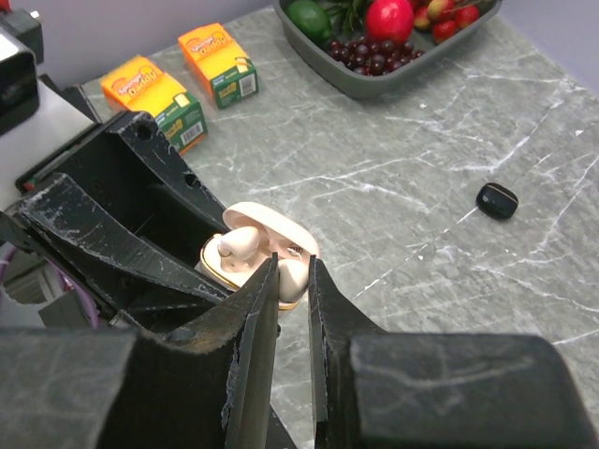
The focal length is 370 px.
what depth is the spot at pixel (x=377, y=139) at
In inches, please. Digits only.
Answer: 21.9
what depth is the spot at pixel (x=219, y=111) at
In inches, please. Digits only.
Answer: 22.1
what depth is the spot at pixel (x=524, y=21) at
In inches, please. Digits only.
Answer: 25.7
